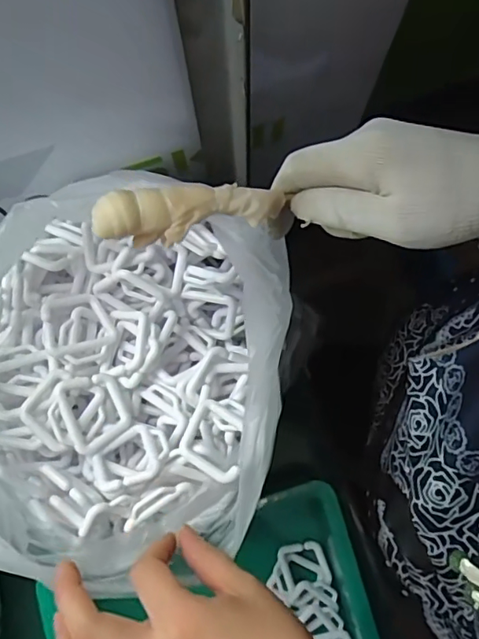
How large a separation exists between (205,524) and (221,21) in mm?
313

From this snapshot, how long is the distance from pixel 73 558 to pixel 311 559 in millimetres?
271

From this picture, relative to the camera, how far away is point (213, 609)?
29.0 centimetres

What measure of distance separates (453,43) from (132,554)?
572mm

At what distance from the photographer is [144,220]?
0.856ft

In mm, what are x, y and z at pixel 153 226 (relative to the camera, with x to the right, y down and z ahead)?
(-43, -47, 263)

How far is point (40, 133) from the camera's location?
1.221 feet

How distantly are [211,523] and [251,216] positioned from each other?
21.3 cm

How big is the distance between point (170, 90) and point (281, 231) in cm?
14.9

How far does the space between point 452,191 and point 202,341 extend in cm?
22.9

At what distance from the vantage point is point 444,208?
262 millimetres

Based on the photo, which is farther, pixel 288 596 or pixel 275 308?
pixel 288 596

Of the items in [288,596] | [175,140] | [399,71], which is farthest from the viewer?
[399,71]

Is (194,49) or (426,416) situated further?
(426,416)

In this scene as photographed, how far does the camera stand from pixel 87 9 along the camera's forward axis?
0.314 m

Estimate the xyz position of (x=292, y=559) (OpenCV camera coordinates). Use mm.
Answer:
(52, 236, 522)

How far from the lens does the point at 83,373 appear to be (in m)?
0.403

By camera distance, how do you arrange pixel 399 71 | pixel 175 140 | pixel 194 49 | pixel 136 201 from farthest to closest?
pixel 399 71
pixel 175 140
pixel 194 49
pixel 136 201

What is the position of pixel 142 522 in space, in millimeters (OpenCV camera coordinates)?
(-66, 139, 366)

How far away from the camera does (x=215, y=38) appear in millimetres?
289

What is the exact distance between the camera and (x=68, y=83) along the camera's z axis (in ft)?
1.152

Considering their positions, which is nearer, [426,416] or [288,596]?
[426,416]

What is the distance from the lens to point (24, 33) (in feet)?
1.060
